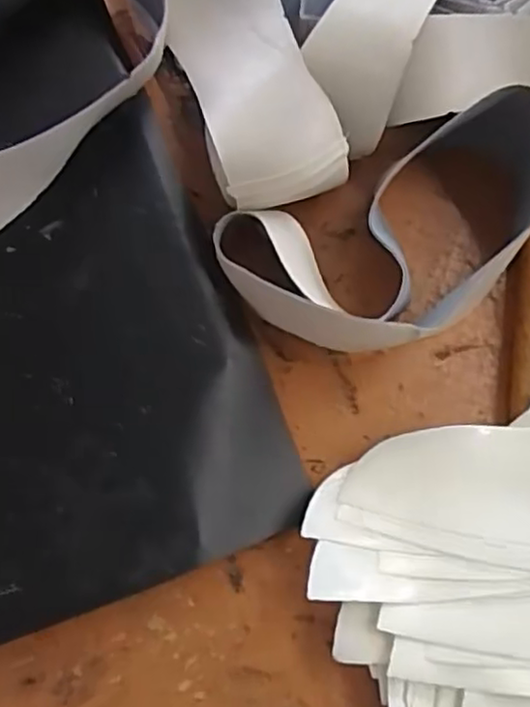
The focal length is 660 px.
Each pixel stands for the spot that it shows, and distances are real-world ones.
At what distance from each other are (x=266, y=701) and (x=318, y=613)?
4.7 centimetres

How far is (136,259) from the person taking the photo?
380mm

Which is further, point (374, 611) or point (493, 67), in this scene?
point (493, 67)

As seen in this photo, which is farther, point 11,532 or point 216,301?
point 216,301

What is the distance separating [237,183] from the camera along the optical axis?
35.5cm

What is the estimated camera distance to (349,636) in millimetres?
328

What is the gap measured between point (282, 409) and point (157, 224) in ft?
0.432

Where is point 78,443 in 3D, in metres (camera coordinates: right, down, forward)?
(-0.098, 0.047, 0.344)

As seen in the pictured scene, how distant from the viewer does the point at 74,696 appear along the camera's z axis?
32.7 cm

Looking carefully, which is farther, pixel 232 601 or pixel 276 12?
pixel 276 12

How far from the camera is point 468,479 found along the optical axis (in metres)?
0.357

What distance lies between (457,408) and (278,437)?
0.103 meters

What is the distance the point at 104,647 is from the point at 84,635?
0.46 inches

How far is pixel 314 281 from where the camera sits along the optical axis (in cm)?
37.9

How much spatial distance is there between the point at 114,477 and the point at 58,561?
0.156 ft

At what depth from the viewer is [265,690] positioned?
13.28 inches

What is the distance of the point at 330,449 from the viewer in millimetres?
377

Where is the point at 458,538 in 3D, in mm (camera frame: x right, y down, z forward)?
(93, 89, 345)

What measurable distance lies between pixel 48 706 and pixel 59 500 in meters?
0.095

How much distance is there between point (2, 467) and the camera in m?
0.338

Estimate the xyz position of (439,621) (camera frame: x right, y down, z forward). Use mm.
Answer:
(79, 123, 331)
